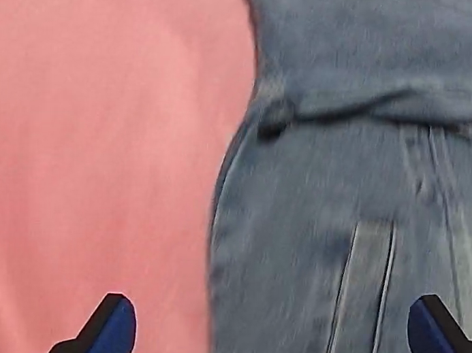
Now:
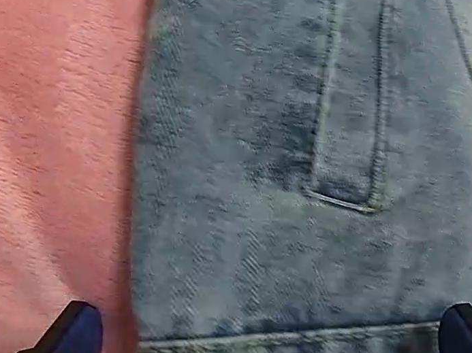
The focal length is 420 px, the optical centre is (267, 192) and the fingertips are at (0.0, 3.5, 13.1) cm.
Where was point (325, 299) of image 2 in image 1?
out of view
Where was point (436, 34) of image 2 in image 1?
[432, 287]
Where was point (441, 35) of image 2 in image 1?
[437, 285]
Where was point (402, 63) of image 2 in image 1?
[393, 330]
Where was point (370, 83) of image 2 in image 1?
out of view
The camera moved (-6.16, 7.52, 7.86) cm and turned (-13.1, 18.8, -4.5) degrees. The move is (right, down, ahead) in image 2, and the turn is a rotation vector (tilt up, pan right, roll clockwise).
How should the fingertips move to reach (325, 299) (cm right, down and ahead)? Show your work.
Same point in image 1: out of view, so can't triangulate
Depth ≈ 11.1 cm
Right of the camera = (x − centre x) × depth ÷ focal length = (325 − 267) × 11.1 ÷ 420 = 1.5 cm
Down from the camera = (y − centre y) × depth ÷ focal length = (299 − 192) × 11.1 ÷ 420 = 2.8 cm
Offset = (right, down, depth) − fingertips = (1.5, 2.8, 11.1) − (0.0, 3.5, 13.1) = (1.5, -0.7, -2.0) cm
Between the fingers? maybe
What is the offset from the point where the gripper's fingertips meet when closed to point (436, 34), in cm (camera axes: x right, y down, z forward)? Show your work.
Same point in image 1: (432, 287)
Lens distortion: too large to triangulate
Depth ≈ 16.1 cm
Right of the camera ≈ 7.3 cm
Down from the camera ≈ -6.8 cm
Offset = (right, down, depth) − fingertips = (7.3, -6.8, 16.1) − (0.0, 3.5, 13.1) = (7.3, -10.3, 3.0) cm
Between the fingers? no
